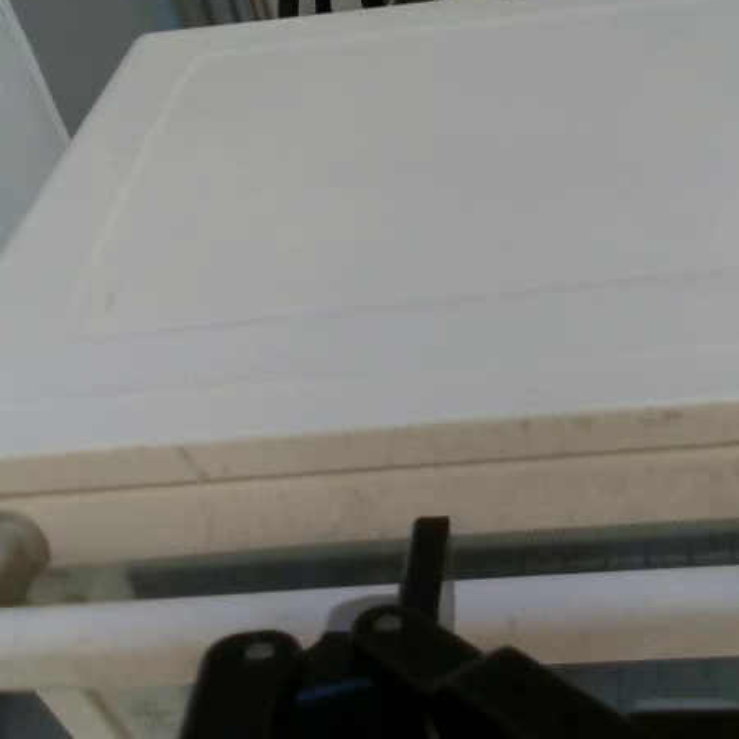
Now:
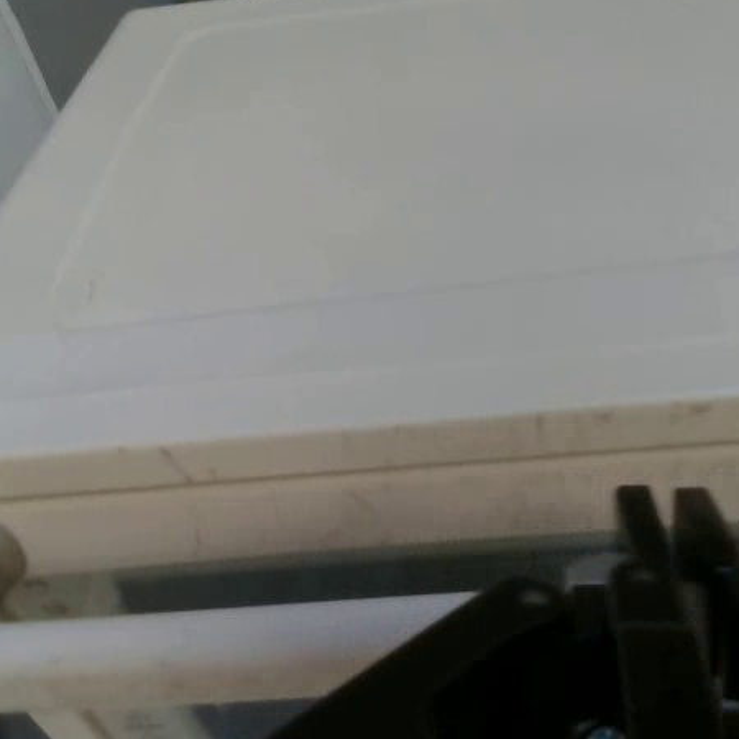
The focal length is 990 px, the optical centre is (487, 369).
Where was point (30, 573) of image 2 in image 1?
[53, 563]
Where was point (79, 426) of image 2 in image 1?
[102, 426]
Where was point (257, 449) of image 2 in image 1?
[266, 448]
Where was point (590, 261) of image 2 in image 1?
[574, 279]
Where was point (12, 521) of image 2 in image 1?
[37, 514]
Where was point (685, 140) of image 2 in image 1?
[664, 167]
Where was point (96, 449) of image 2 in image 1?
[117, 447]
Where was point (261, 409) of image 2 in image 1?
[270, 412]
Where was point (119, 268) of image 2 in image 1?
[135, 281]
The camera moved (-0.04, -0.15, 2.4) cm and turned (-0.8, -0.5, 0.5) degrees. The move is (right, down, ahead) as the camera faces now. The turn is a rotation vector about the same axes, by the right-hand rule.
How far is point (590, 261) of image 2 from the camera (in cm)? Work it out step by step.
Match in image 1: (574, 279)
Lens distortion: small
Corrected for the turn = (574, 279) rotated by (0.8, 0.5, -0.5) degrees = (582, 264)
Parallax in x = 582 - 590 = -8 px, too small to triangulate
Estimated depth ~ 29.2 cm
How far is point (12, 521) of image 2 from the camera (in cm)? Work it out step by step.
Match in image 1: (37, 514)
Lens distortion: small
Corrected for the turn = (37, 514) rotated by (0.8, 0.5, -0.5) degrees = (49, 503)
Parallax in x = 49 - 12 = 37 px
Pixels from centre = 49 - 487 = -438 px
Depth = (focal length * move right - pixels from centre * move ahead) / parallax = (990 * (-0.04) - (-438) * 2.4) / 37 = (-39.6 - (-1051.2)) / 37 = 1011.6 / 37 = 27.3 cm
